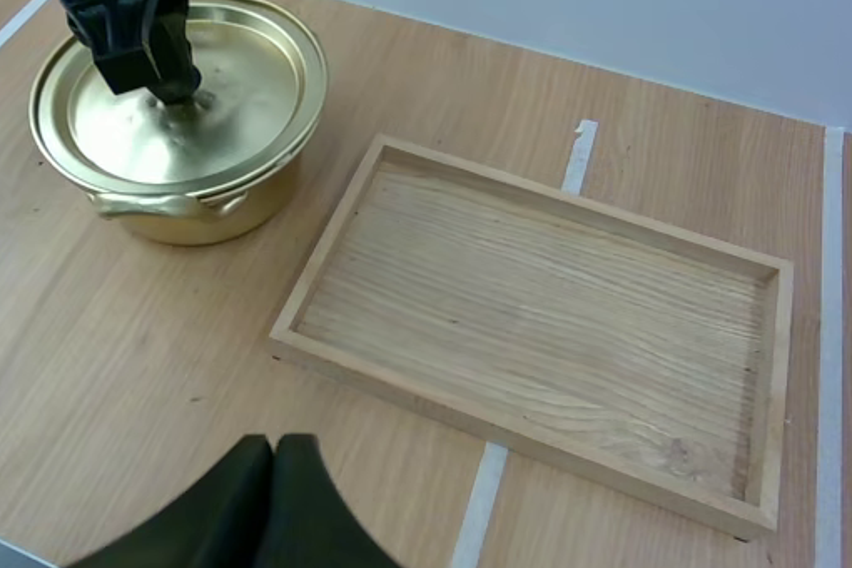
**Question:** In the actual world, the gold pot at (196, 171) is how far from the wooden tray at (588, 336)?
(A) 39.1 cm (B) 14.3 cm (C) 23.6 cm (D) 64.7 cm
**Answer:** C

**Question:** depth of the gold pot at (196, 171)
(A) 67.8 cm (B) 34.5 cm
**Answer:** B

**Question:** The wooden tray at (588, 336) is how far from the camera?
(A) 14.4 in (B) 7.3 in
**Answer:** A

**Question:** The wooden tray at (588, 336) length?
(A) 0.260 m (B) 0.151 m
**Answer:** A

